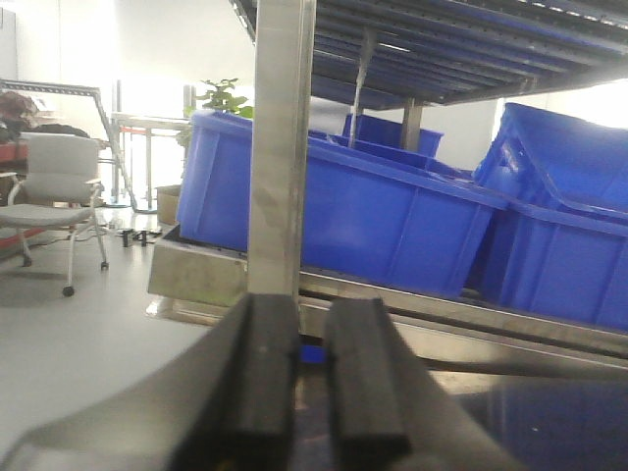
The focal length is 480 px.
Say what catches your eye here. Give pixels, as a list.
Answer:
- office chair (59,187)

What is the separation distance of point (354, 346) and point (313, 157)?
587 millimetres

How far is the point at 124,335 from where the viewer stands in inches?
84.09

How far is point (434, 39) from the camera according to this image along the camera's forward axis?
96.3 centimetres

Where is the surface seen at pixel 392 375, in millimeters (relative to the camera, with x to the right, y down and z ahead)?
(16, 28, 83)

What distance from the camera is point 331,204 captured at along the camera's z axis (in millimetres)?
685

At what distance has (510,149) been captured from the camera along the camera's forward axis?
809 mm

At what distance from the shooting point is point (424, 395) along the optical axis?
3.11 inches

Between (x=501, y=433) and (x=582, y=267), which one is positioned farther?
(x=582, y=267)

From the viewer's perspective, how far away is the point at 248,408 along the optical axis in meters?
0.08

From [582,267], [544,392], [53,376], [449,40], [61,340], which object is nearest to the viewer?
[544,392]

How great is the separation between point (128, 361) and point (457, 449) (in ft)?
6.80

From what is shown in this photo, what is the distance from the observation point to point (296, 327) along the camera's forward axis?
0.335 ft

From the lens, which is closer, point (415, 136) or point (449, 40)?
point (449, 40)

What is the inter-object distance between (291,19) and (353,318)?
471 millimetres

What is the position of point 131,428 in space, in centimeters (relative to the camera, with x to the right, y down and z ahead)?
(-2.2, 2.8, 6.4)

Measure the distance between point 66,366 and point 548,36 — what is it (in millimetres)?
1872

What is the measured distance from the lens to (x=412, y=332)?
1.995 feet
